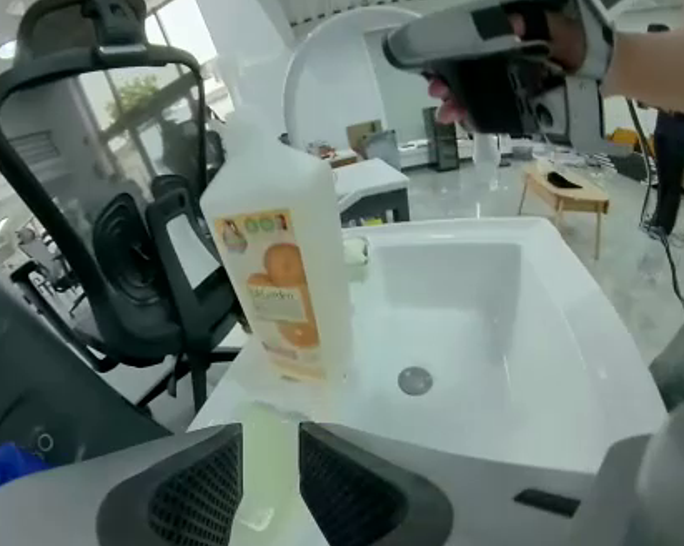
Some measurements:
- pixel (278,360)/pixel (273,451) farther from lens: pixel (278,360)
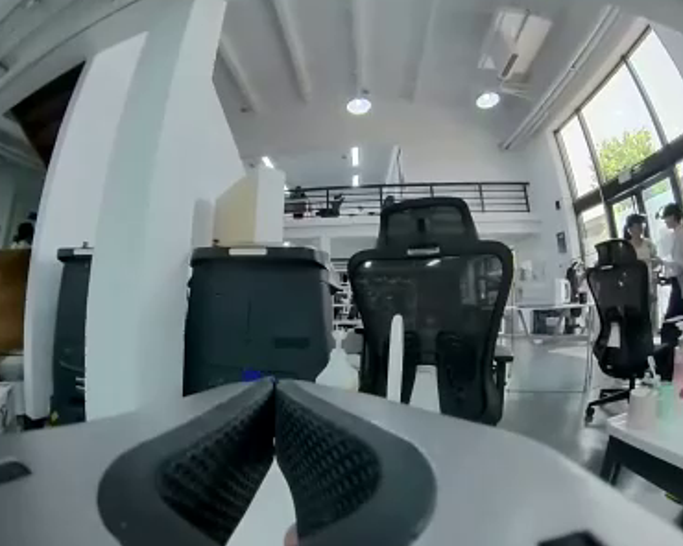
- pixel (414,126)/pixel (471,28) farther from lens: pixel (414,126)
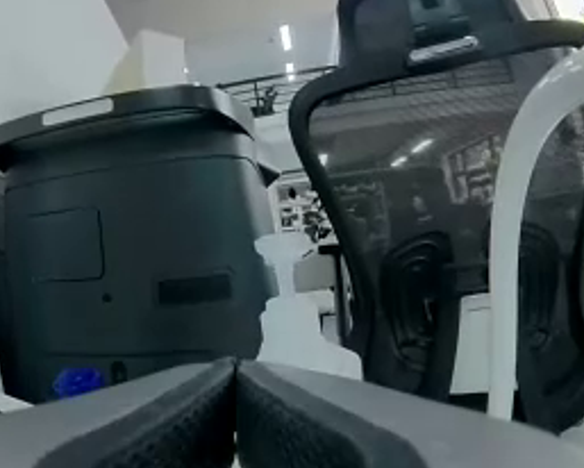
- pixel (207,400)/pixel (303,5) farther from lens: pixel (303,5)
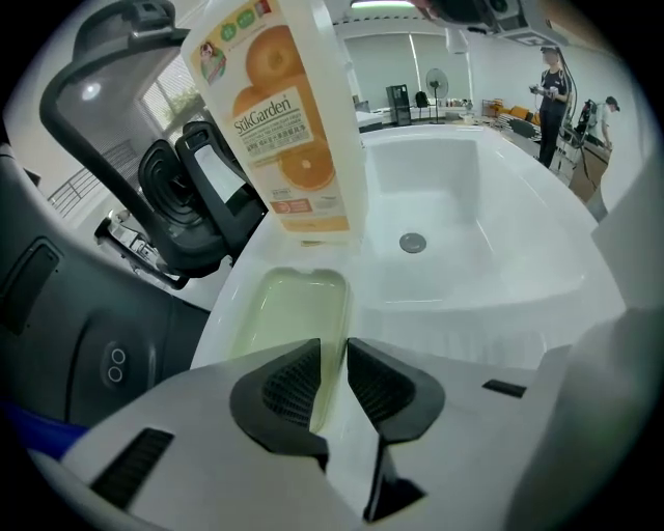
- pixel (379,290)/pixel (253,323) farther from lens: pixel (379,290)
